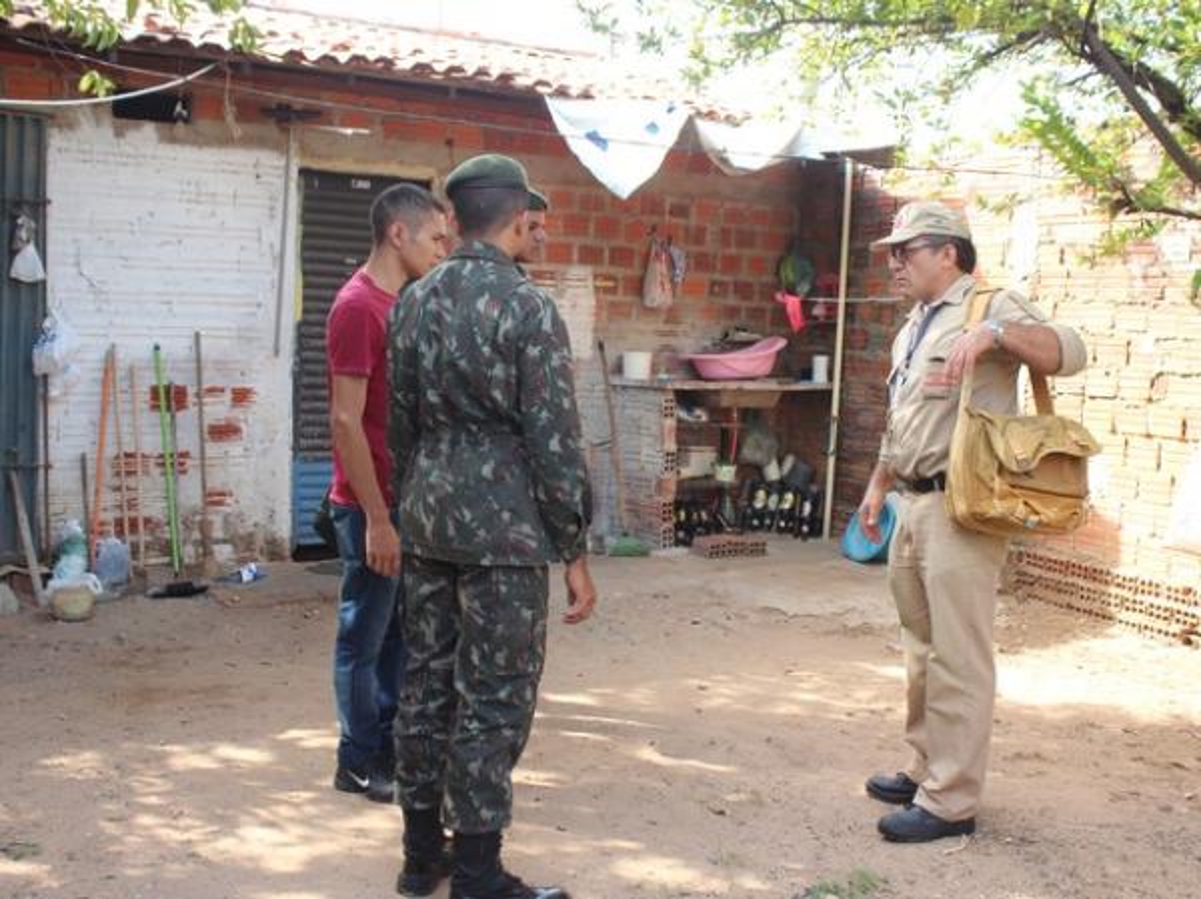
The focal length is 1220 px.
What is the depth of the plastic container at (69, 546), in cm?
668.4
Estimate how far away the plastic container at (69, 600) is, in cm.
616.4
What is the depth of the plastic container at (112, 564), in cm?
678.5
